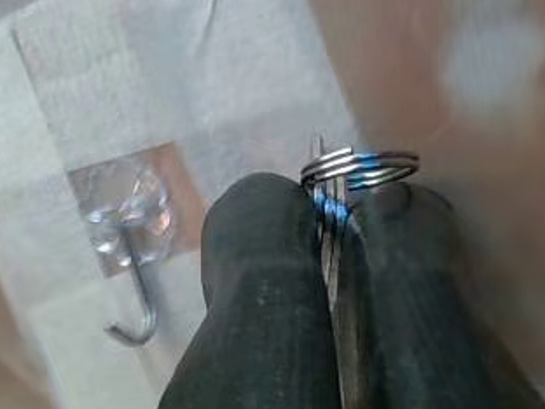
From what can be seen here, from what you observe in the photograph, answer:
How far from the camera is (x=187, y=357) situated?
0.231ft

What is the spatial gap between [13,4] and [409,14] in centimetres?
8.4

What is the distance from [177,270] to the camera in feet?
0.489

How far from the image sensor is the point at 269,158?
0.427 ft

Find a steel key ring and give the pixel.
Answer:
[357, 166]

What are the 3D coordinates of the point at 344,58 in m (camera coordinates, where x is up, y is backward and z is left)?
(0.024, -0.118, -0.012)

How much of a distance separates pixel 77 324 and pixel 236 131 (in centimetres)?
6.9

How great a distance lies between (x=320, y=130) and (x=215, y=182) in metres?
0.025

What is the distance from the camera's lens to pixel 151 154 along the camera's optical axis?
142mm

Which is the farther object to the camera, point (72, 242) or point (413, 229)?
point (72, 242)

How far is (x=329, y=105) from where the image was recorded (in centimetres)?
12.2

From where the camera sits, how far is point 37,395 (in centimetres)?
18.6

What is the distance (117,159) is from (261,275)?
79mm

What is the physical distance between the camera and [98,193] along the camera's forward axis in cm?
15.2

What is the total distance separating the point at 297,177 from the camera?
129mm

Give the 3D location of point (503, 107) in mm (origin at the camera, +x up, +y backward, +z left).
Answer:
(15, -109, -36)

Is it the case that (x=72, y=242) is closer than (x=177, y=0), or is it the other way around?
(x=177, y=0)

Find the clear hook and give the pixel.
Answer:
(131, 235)

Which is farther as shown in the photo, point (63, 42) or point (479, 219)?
point (63, 42)
